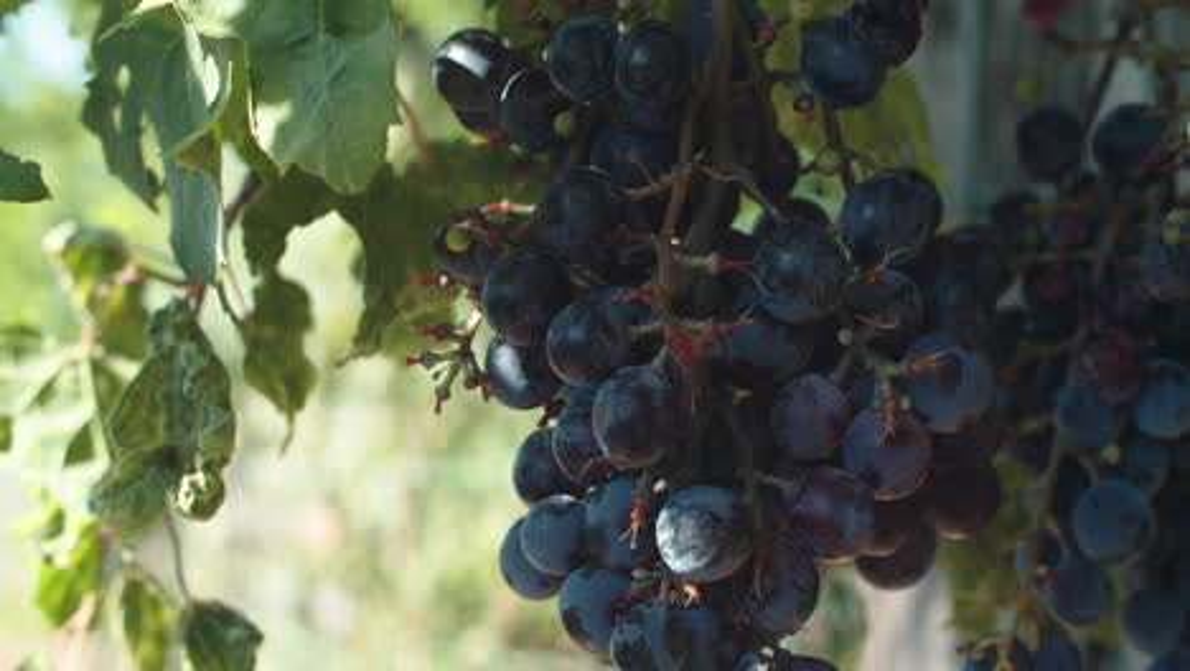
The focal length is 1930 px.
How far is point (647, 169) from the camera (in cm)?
30.5
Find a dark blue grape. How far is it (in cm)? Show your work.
Pixel: (598, 339)
Edges: (550, 359), (652, 316)
Size in the image = sqrt((652 - 550)^2 + (359 - 316)^2) = 111 px
Real size ≈ 1.6 cm
Depth = focal length * real size / size in the image = 1930 * 1.6 / 111 = 27.8 cm
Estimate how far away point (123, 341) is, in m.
0.412
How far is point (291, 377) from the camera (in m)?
0.383
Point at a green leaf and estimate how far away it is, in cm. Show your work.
Pixel: (176, 415)
Edges: (174, 303), (184, 514)
Size in the image = sqrt((184 - 174)^2 + (514 - 303)^2) = 211 px
Real size ≈ 3.7 cm
Depth = focal length * real size / size in the image = 1930 * 3.7 / 211 = 33.8 cm
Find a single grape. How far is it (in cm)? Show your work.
Pixel: (474, 77)
Edges: (469, 29), (481, 133)
Size in the image = sqrt((481 - 469)^2 + (133 - 29)^2) = 105 px
Real size ≈ 1.8 cm
Depth = focal length * real size / size in the image = 1930 * 1.8 / 105 = 33.1 cm
